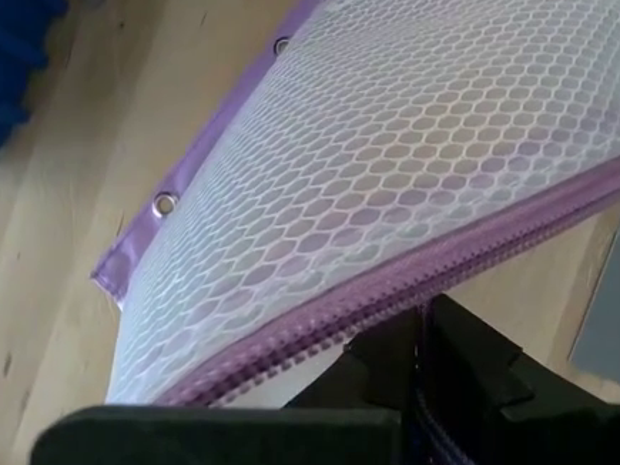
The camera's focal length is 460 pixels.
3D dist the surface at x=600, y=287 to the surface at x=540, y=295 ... 3 centimetres
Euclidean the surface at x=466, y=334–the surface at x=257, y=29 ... 23 centimetres
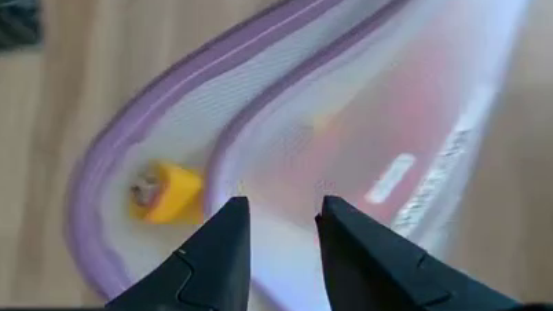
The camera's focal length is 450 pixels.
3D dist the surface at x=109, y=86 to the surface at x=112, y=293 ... 14 centimetres
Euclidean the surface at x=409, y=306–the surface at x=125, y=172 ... 27 centimetres
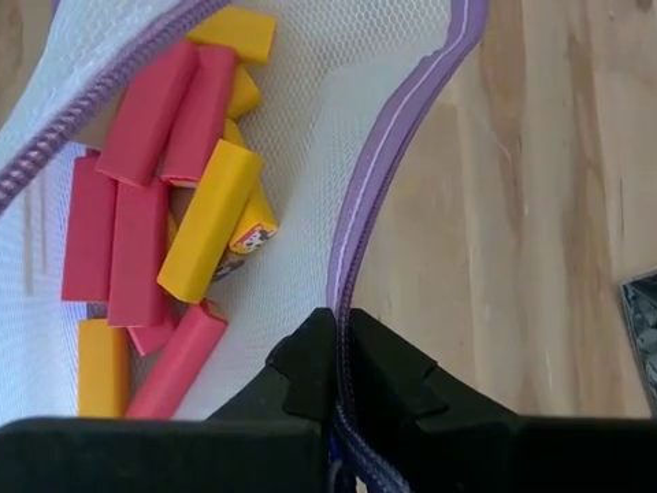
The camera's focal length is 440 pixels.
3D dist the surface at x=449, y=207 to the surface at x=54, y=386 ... 25 centimetres
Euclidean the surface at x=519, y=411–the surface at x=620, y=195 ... 15 centimetres
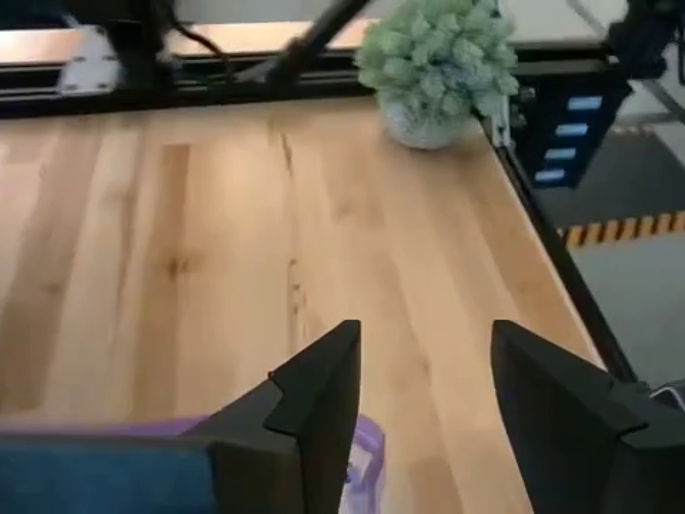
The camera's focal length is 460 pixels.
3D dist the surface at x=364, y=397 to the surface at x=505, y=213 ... 23 centimetres
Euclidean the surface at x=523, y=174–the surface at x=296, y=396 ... 46 centimetres
